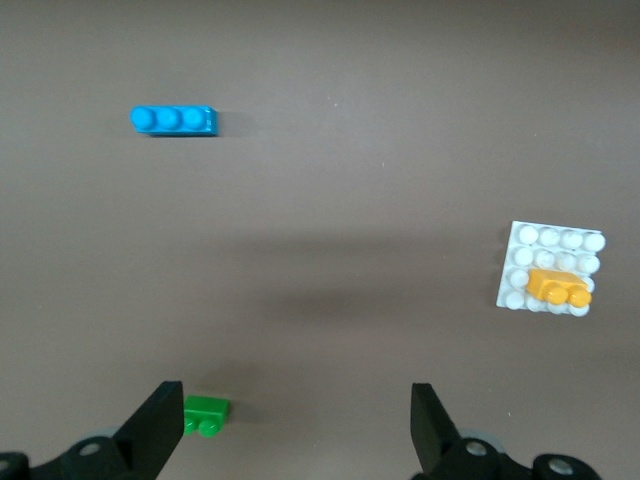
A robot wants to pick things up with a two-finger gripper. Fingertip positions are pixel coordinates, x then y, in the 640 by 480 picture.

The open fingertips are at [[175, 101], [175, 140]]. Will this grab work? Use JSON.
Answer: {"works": true}

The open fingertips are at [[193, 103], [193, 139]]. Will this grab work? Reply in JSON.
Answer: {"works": true}

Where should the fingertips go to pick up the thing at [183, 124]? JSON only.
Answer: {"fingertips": [[177, 101], [179, 141]]}

